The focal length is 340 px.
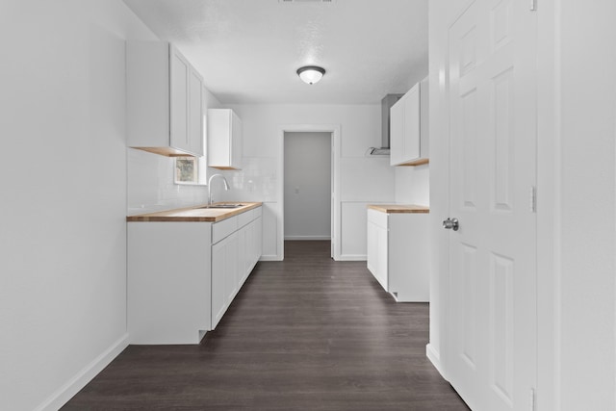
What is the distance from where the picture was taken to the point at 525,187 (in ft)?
4.24

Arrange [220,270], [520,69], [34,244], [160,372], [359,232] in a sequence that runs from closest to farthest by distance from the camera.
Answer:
[520,69], [34,244], [160,372], [220,270], [359,232]

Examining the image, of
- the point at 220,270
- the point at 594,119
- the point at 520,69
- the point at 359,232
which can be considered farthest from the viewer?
the point at 359,232

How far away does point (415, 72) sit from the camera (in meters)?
3.99

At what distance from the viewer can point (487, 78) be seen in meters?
1.52

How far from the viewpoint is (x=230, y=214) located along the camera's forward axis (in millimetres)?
3023

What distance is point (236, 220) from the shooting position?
3320 millimetres

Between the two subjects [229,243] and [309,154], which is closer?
[229,243]

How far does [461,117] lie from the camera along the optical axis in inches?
70.2

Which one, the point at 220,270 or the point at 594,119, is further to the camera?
the point at 220,270

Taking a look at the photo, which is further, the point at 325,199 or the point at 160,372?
the point at 325,199

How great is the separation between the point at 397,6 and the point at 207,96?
2.83 metres

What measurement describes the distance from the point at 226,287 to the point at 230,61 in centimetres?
231

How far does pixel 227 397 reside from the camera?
180cm

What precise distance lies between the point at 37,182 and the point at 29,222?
0.62 feet

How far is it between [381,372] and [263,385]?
2.27 feet

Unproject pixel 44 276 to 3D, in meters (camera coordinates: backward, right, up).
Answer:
(-1.66, -1.27, -0.34)

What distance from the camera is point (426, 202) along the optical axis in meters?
3.96

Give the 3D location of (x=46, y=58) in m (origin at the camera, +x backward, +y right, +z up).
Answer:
(-1.68, -1.27, 0.72)

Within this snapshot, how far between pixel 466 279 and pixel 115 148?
7.50ft

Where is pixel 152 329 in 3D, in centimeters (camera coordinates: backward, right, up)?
(-244, -110, -88)

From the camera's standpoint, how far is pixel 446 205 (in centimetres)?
197

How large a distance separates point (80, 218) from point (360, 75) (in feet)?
10.7
